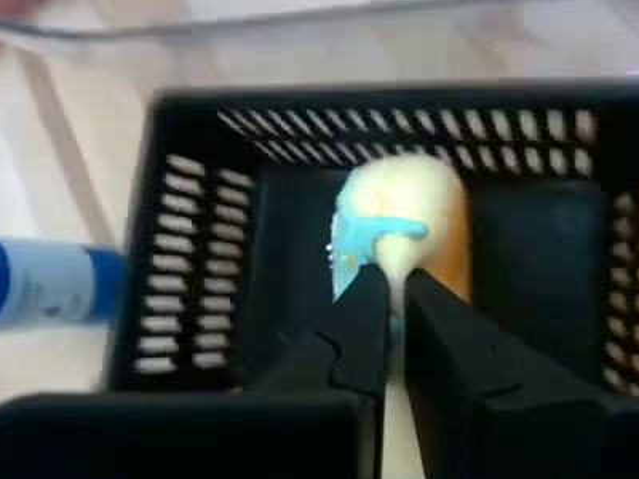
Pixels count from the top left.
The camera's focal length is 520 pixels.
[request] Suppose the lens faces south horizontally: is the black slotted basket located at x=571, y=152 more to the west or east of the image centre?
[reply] west
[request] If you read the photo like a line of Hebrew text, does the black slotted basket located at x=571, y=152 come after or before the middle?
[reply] before
